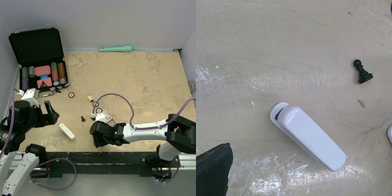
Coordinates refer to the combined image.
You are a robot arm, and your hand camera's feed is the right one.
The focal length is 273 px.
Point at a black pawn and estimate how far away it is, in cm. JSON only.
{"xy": [362, 71], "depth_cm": 36.7}
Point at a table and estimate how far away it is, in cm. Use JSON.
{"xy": [212, 45], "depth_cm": 31.2}
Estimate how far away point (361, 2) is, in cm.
37.9
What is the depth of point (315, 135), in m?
0.302
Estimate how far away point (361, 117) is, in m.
0.380
